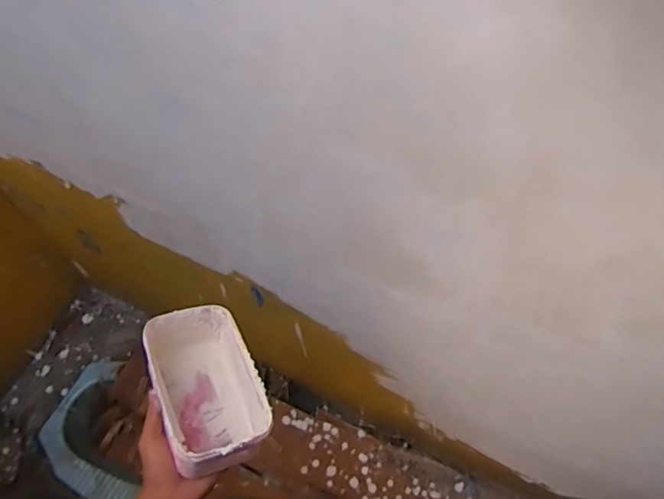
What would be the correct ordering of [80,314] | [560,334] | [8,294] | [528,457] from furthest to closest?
[80,314], [8,294], [528,457], [560,334]

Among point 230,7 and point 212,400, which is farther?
point 212,400

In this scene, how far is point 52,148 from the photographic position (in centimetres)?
91.4

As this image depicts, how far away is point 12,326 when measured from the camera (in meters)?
1.431

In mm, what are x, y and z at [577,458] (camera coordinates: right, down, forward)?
(493, 419, 1062)

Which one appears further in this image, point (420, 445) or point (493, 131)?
point (420, 445)

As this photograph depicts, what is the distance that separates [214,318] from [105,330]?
109.1 cm

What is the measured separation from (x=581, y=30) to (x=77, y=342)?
155.5 centimetres

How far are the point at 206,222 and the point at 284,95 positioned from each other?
36.3 centimetres

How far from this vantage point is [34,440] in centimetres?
145.3

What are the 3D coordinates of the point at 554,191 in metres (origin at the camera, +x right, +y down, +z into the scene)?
(0.211, -0.055, 0.501)

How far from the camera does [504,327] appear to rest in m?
0.748

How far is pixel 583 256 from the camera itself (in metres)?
0.561

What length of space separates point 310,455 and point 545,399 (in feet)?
2.456

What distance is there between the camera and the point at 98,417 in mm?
1518

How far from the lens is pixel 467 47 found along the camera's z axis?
420 millimetres

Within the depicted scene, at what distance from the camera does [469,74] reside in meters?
0.440

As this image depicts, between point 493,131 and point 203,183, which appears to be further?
point 203,183

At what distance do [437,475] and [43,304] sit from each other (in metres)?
1.212

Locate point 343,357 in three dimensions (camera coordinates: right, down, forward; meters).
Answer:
(0.031, 0.287, 1.403)

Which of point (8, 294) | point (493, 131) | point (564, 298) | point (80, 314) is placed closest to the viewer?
point (493, 131)

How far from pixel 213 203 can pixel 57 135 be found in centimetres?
30.6

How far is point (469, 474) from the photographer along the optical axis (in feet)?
4.856
